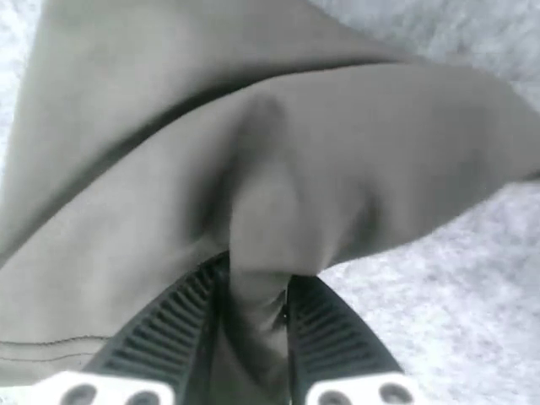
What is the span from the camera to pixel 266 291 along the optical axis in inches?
4.72

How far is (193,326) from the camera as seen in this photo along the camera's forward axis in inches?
3.75

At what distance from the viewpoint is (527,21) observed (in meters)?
0.119

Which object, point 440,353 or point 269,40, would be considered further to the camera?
point 440,353

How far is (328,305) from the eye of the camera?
104 millimetres

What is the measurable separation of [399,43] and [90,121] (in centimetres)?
10.7

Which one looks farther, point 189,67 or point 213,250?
point 213,250

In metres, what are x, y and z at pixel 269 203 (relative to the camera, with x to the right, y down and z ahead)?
(-0.003, 0.000, 0.122)

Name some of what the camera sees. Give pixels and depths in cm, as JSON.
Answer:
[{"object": "olive shirt", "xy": [254, 168], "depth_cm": 12.3}]

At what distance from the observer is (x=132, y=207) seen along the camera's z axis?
13.3cm

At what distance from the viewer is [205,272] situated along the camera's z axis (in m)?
0.118

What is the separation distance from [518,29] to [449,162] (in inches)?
1.87

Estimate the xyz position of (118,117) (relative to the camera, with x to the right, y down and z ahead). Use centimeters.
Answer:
(-5.3, -2.8, 12.6)

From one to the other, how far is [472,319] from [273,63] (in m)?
0.124

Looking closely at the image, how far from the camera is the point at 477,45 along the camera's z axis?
124 millimetres

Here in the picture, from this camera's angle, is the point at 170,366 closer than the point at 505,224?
Yes

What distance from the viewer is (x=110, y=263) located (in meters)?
0.142

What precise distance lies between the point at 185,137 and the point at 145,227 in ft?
0.119
